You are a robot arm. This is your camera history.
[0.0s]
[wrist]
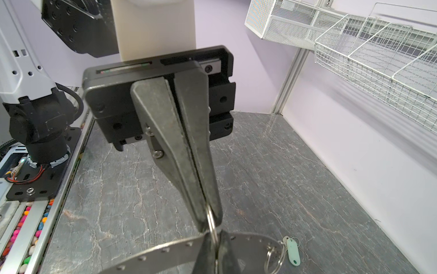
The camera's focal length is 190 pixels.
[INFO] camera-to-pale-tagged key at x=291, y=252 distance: 38.7 centimetres
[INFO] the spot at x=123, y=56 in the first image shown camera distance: 12.4 centimetres
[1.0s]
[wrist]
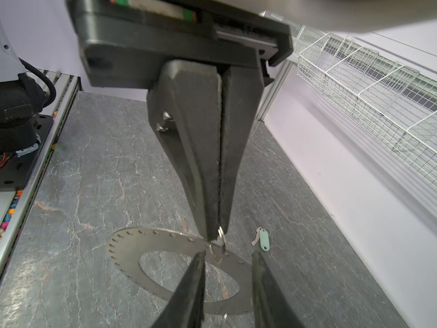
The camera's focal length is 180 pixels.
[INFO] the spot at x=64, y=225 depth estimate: 32.0 centimetres
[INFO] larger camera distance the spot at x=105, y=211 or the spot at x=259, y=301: The spot at x=105, y=211
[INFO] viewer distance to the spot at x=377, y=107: 47.9 centimetres
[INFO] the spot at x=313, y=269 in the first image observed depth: 37.3 centimetres
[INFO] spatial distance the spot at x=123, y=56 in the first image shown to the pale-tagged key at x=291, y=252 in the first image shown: 42.6 centimetres
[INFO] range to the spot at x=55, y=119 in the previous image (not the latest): 35.3 centimetres
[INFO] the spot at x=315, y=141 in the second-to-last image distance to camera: 72.3 centimetres
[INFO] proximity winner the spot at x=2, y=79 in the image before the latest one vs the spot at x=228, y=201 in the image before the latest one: The spot at x=2, y=79 in the image before the latest one
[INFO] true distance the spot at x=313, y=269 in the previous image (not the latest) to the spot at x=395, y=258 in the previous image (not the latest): 22.3 centimetres
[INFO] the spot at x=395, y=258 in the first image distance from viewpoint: 43.8 centimetres
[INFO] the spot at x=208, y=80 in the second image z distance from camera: 6.9 centimetres
